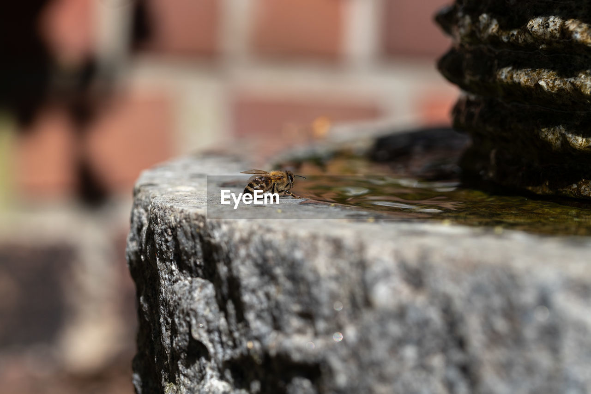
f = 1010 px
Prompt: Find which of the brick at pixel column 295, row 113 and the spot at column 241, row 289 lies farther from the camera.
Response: brick at pixel column 295, row 113

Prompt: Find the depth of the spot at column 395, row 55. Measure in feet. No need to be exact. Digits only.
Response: 5

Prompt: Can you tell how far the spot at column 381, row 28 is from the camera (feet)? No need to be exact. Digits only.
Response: 5

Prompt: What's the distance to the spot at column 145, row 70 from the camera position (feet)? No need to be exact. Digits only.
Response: 4

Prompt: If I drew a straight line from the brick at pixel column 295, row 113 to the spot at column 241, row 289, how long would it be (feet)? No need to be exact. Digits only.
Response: 3

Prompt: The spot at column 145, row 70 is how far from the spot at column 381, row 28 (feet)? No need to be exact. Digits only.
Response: 1

